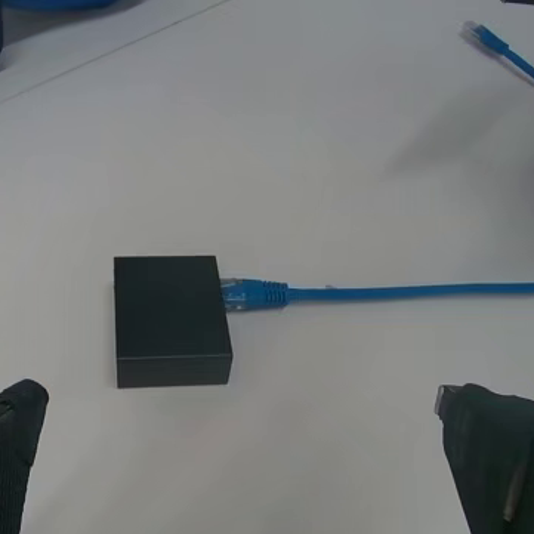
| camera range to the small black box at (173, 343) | 21.7 cm. |
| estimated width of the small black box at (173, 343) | 4.2 cm. |
